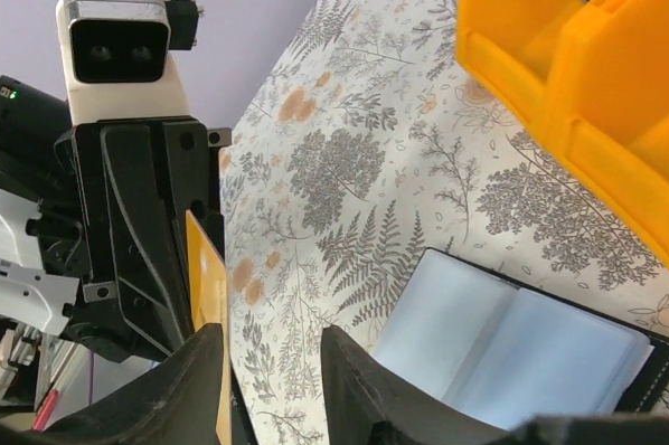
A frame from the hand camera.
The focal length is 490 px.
Question: Measured only along the gripper's pointing direction, how far away from the fingertips is the yellow bin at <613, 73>? A rough figure will do.
Answer: around 5 in

Question: pointing line of jaws within 2 in of the card at <205, 263>
(Y/N)
Answer: Y

Question: Should the TCP slide left or right to align with the yellow bin?
Answer: right

